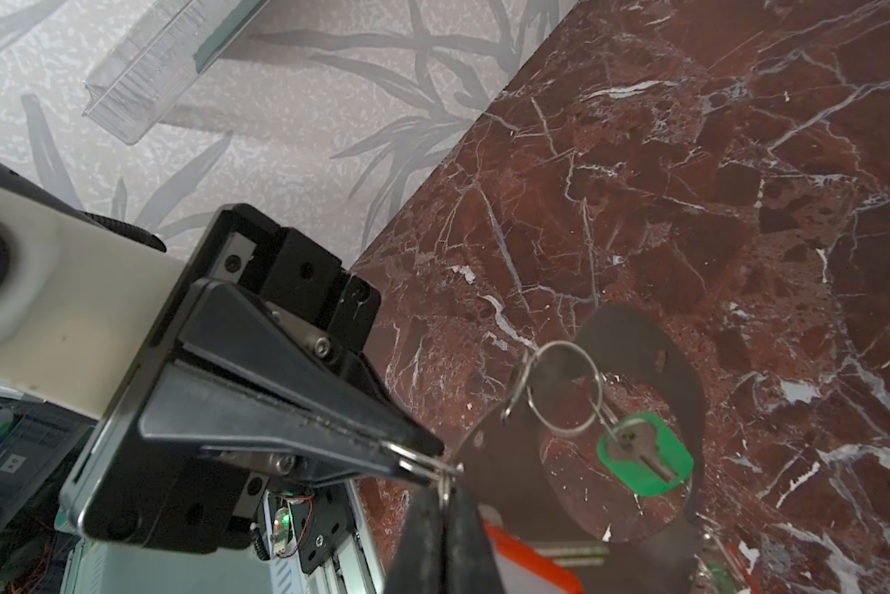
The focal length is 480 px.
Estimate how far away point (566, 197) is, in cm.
54.5
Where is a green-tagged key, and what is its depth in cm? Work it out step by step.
Location: (642, 449)
Opposite edges: (620, 479), (672, 431)
Size in the image = √((672 − 620)² + (479 − 431)²) = 71 px
Real size ≈ 5.0 cm
Depth = focal length × real size / size in the image = 480 × 5.0 / 71 = 33.8 cm
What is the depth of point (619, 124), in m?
0.554
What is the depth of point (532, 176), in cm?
60.4
